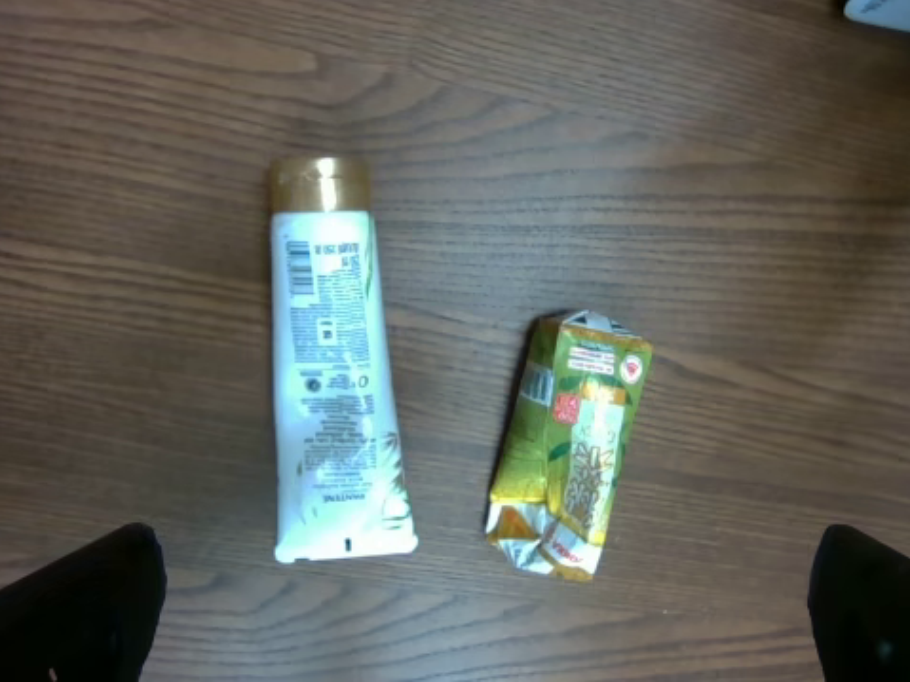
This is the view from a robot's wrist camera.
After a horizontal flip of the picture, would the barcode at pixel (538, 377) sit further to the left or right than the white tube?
left
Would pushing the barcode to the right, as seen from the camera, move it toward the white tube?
no
